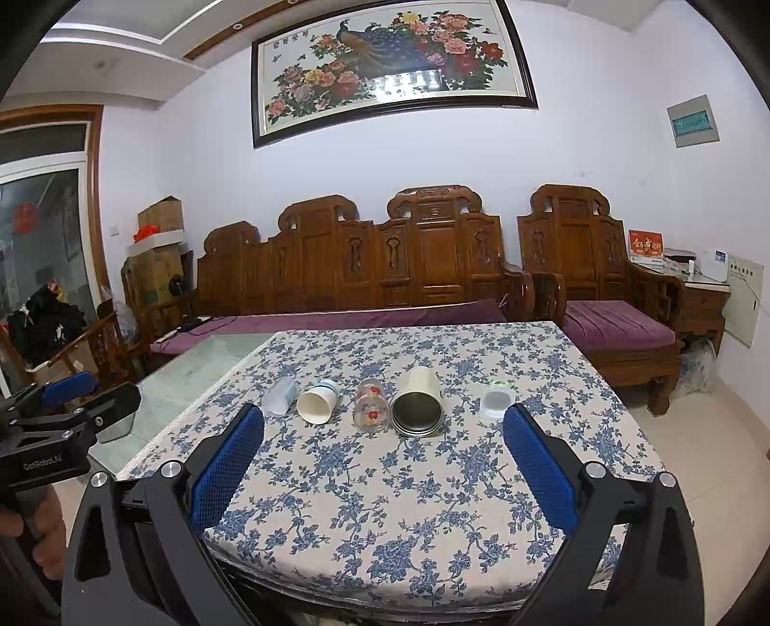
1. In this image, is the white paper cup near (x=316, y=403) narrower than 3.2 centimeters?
No.
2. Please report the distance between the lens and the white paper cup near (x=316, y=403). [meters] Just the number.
0.540
